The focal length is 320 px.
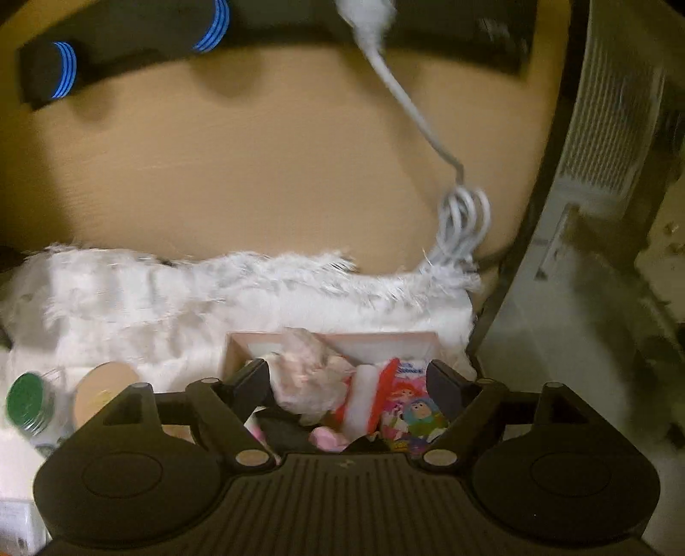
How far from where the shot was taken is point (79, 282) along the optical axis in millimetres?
260

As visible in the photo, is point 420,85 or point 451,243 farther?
point 451,243

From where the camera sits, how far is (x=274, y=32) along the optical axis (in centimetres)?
19.4

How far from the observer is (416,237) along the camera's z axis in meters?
0.33

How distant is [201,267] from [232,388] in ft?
0.77

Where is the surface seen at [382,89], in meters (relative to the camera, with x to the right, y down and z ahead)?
(0.032, -0.174, 0.234)

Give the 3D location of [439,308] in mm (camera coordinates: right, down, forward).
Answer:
(87, 16, 288)

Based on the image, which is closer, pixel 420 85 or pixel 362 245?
pixel 420 85

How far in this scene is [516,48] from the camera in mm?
195

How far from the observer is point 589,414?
0.208 feet

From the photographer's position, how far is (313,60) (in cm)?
21.4

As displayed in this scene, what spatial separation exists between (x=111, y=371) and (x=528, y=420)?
240mm

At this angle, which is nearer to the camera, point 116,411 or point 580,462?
point 580,462

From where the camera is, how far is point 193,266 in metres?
0.30

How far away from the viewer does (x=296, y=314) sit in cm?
28.4

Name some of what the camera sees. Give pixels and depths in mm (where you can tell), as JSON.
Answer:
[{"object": "coiled white cable", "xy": [463, 223]}, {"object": "pink tissue pack", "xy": [411, 415]}, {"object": "pink box", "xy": [240, 342], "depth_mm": 273}]

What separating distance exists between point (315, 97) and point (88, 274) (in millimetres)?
293

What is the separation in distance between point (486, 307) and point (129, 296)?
0.37 metres
